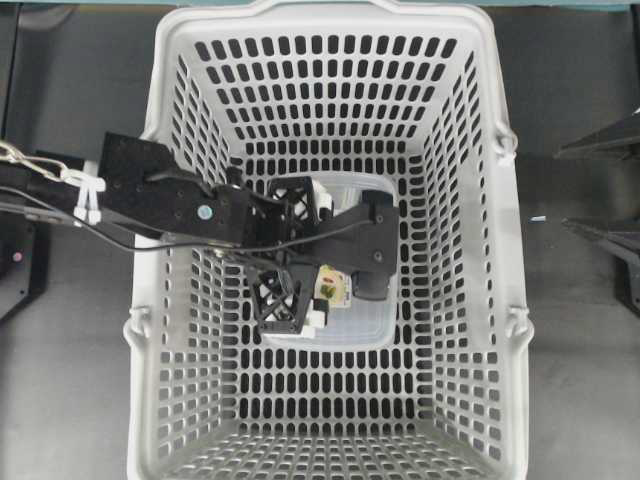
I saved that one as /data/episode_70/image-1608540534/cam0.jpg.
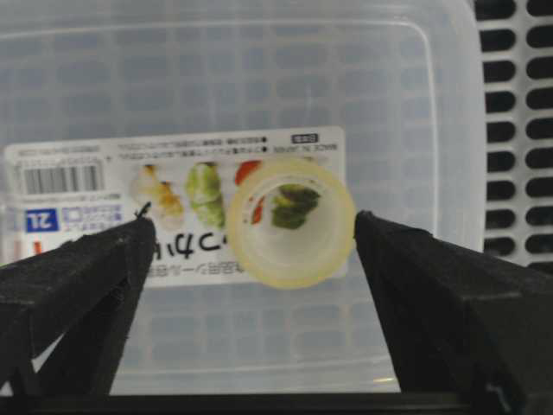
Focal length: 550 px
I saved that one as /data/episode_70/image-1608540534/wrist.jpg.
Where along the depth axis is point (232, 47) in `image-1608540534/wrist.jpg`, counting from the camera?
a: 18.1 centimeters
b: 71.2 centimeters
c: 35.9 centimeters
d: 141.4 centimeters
a
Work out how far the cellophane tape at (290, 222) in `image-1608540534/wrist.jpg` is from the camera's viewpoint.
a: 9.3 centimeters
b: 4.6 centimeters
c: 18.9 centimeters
c
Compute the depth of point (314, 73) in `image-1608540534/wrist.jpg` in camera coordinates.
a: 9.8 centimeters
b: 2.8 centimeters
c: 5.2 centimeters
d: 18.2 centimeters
d
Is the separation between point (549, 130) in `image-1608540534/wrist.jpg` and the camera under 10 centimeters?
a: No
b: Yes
a
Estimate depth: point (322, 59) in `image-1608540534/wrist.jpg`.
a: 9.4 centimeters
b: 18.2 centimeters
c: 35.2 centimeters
b
